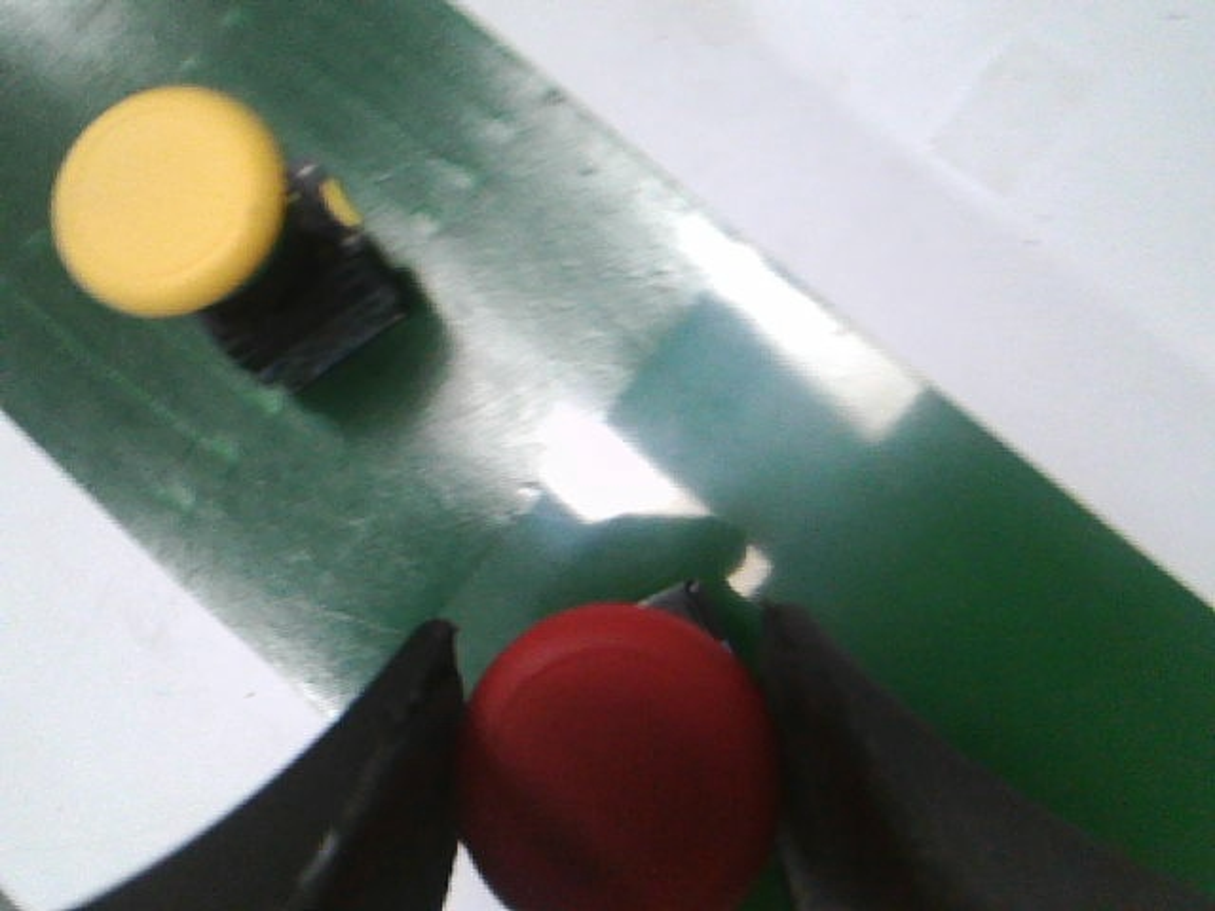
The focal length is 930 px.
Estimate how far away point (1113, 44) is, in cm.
29.9
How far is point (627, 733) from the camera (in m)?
0.102
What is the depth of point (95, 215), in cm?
15.8
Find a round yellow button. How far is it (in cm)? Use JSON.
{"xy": [171, 188], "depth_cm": 15.8}
